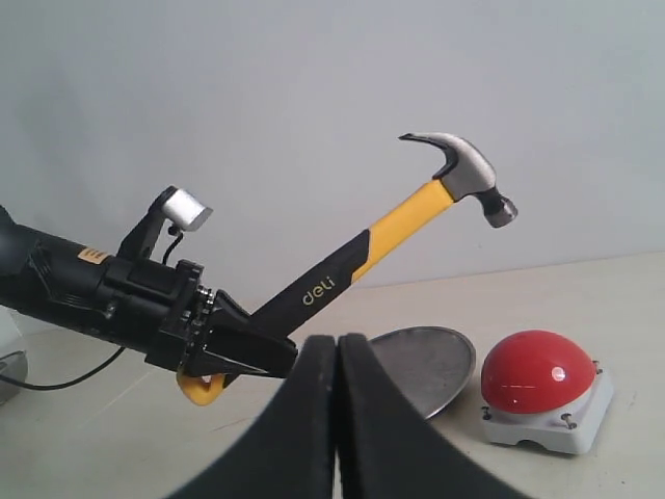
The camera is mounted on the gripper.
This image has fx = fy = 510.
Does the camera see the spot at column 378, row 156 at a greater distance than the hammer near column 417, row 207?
yes
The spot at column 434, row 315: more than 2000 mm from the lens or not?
no
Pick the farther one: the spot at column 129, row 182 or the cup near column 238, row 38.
can't see any cup
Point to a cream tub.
not found
